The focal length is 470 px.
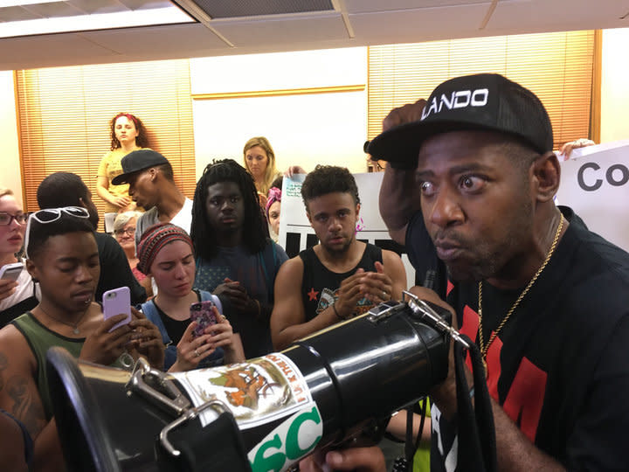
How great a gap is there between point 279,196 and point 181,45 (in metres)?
1.48

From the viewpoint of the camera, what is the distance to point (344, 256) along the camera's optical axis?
6.44 feet

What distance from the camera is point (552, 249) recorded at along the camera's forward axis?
0.89 m

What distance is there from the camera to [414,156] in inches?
40.8

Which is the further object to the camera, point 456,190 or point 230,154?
point 230,154

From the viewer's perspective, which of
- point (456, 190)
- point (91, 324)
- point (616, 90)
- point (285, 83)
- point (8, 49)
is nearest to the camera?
point (456, 190)

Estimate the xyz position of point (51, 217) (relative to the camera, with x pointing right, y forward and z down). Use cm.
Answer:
(-83, 149, -6)

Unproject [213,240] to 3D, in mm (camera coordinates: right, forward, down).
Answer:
(-458, 2131, 22)

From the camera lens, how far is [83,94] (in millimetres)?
6195

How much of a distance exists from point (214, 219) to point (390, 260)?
795 mm

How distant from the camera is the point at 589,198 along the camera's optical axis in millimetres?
2334

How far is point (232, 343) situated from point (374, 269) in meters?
0.68

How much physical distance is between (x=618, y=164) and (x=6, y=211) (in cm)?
278

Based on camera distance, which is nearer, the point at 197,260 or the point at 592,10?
the point at 197,260

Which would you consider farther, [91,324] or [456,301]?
[91,324]

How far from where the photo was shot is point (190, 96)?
5883 mm

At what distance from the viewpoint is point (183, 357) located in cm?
143

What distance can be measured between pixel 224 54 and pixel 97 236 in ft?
8.02

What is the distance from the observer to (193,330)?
147 cm

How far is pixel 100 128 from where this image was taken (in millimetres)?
6211

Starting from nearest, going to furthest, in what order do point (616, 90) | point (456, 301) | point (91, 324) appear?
point (456, 301), point (91, 324), point (616, 90)

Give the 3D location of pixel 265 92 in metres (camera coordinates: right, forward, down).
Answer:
(-0.60, 5.73, -1.75)

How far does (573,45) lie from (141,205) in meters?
4.94
